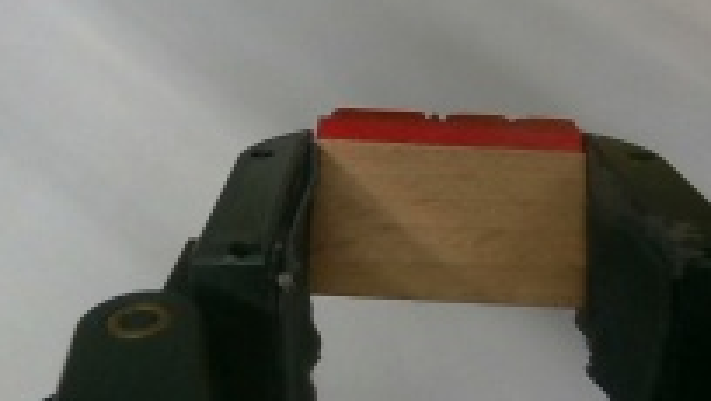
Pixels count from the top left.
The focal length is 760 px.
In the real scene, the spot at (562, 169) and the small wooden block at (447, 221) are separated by 1.4 centimetres, point to point.
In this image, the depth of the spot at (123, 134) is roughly 21.7 centimetres.
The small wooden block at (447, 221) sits 8.6 centimetres from the camera.
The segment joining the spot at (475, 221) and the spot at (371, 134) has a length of 1.5 centimetres.
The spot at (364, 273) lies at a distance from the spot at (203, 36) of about 15.1 centimetres.
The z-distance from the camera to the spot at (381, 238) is 8.8 centimetres.
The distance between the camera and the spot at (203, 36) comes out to 22.2 centimetres.
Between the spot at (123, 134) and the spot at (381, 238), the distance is 14.9 centimetres.
